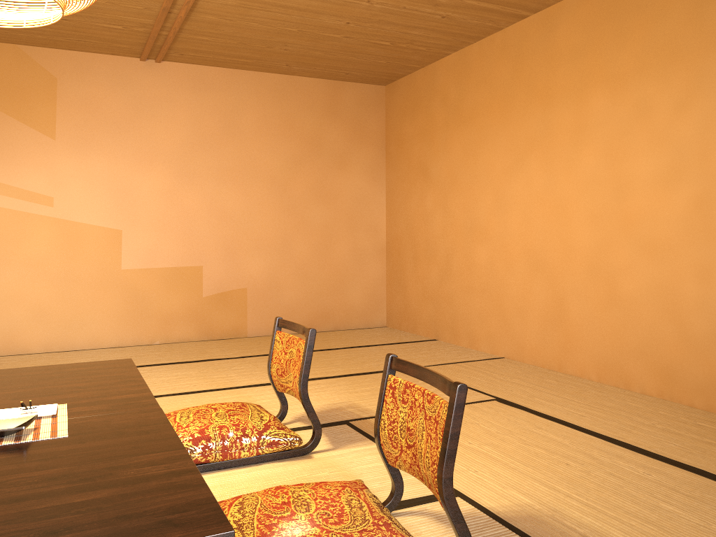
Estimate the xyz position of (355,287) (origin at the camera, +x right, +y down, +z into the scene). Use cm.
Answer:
(-3, 6, 637)

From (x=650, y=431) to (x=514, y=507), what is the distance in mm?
1192

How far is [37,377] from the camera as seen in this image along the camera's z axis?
8.48 ft

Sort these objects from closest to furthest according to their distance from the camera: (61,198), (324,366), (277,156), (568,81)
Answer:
(568,81) < (324,366) < (61,198) < (277,156)

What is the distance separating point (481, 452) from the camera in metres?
2.69

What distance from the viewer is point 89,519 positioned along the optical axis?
49.9 inches

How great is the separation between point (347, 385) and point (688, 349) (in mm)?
1970

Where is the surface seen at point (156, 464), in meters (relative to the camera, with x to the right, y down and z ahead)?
(-0.51, 0.47, 1.57)

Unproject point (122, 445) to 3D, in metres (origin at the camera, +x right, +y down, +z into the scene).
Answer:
(-0.65, 0.46, 1.72)

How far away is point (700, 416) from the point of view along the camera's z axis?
3.20 m

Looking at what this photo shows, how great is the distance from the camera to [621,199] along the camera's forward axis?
3750mm

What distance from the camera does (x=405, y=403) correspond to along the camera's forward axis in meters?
1.92

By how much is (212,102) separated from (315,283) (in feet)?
6.43

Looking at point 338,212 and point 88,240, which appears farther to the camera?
point 338,212

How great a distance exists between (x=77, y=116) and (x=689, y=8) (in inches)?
178

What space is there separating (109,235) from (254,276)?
1.33 meters

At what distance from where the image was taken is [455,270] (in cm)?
537

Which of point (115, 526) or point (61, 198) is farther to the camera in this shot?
point (61, 198)

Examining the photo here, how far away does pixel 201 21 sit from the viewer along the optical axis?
447 centimetres

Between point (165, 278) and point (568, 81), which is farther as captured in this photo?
point (165, 278)

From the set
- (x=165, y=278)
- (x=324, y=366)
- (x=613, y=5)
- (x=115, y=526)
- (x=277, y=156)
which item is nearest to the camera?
(x=115, y=526)

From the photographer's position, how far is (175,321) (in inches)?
221

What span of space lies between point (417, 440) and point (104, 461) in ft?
2.82
